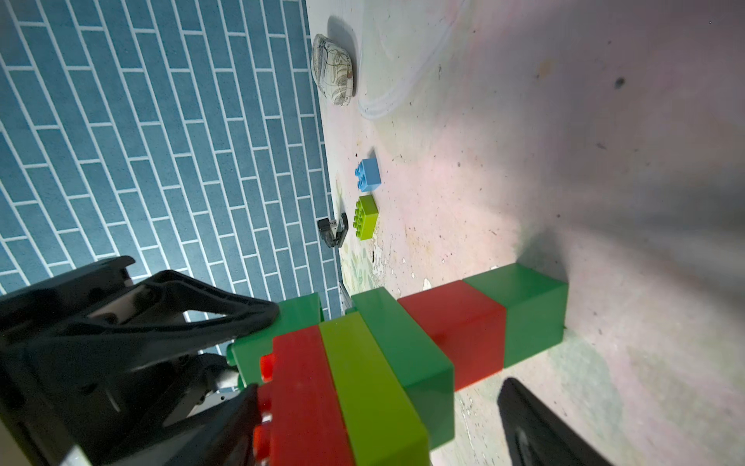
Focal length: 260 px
**Question:** Which sideways direction should the gripper take to stay clear of the light-blue lego brick at (366, 170)?
**Answer:** right

**Question:** For the oblong lime green brick at (386, 431) to reach the light-blue lego brick at (366, 170), which depth direction relative to the camera is needed: farther or closer?
**Answer:** farther

**Question:** Given the oblong lime green brick at (386, 431), is the light-blue lego brick at (366, 170) down or up from it in the picture?
**Answer:** up

